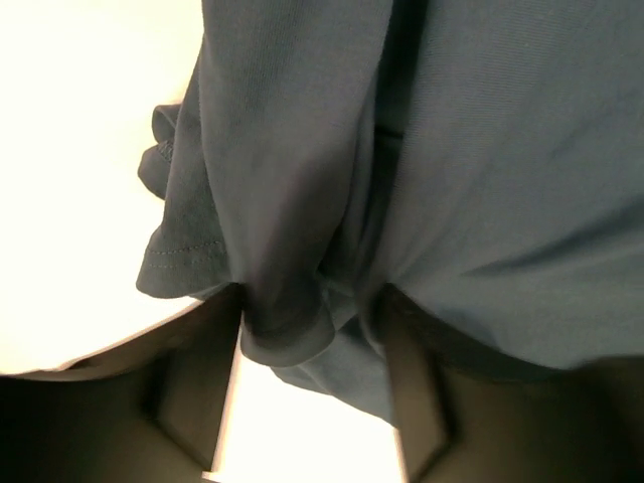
> In this image, is the spot at pixel x=239, y=340 over 300 mm away from the camera? Return JSON.
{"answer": false}
> I'd like the distance from the camera to the spot at pixel x=264, y=325. In millimeters, please. Return JSON.
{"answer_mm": 145}
> Point to the shirt, then give the depth in millimeters. Return JSON.
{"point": [292, 322], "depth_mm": 145}
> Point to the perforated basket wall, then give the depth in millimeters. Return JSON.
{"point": null, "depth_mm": null}
